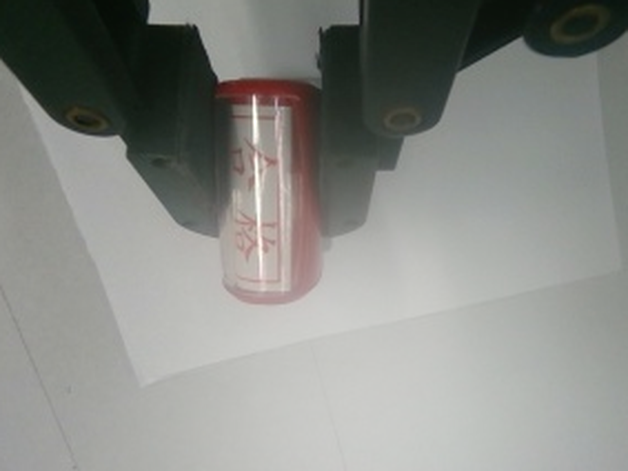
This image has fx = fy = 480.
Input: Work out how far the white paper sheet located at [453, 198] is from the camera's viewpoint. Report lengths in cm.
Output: 13.3 centimeters
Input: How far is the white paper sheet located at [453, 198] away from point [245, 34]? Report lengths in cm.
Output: 7.1 centimeters
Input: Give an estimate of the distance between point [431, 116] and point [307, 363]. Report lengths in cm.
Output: 10.2 centimeters
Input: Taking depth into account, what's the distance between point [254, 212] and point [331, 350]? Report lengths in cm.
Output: 7.2 centimeters
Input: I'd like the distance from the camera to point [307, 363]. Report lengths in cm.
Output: 15.2 centimeters
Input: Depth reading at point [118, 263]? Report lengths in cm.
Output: 14.4 centimeters
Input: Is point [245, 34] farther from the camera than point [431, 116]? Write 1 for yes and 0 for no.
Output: 1
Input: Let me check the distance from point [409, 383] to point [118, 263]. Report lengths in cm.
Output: 9.6 centimeters
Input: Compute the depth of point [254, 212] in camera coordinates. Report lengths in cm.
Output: 9.3 centimeters
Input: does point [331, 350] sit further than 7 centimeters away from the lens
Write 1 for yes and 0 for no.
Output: 1
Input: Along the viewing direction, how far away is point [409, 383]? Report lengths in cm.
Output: 15.1 centimeters
